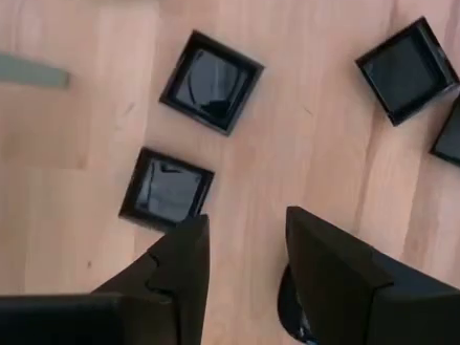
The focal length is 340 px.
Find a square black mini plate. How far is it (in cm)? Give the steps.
Location: (409, 71)
Edges: (388, 39), (428, 102)
Size in pixels = √((428 - 388)² + (102 - 39)²) = 75 px
Physical size ≈ 5.8 cm
Distance from the camera = focal length × physical size / size in pixels = 340 × 5.8 / 75 = 26.3 cm
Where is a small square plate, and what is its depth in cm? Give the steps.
Location: (166, 193)
Edges: (130, 181), (201, 206)
Size in pixels = √((201 - 130)² + (206 - 181)²) = 75 px
Physical size ≈ 6.1 cm
Distance from the camera = focal length × physical size / size in pixels = 340 × 6.1 / 75 = 27.7 cm
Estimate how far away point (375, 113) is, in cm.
27.8
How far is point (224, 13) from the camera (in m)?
0.270
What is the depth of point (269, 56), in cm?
27.3
